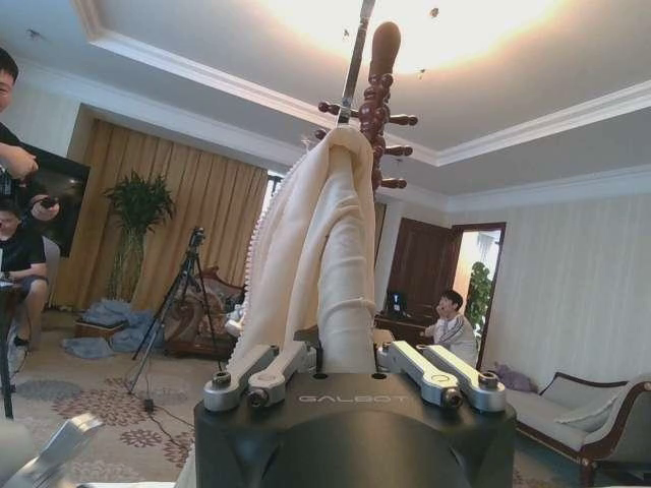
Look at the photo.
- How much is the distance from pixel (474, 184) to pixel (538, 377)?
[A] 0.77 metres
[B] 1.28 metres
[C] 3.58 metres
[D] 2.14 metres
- [D] 2.14 metres
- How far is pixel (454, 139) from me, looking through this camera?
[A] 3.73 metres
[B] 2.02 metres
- [A] 3.73 metres
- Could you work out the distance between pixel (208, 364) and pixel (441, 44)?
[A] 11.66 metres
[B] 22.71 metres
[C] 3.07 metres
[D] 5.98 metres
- [C] 3.07 metres
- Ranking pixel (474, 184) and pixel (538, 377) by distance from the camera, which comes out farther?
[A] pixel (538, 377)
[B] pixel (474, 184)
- [B] pixel (474, 184)
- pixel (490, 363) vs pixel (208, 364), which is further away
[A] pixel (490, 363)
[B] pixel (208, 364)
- [A] pixel (490, 363)
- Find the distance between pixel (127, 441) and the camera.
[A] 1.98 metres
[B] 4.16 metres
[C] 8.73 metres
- [A] 1.98 metres
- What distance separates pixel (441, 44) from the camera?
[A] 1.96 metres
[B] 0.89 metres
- [A] 1.96 metres
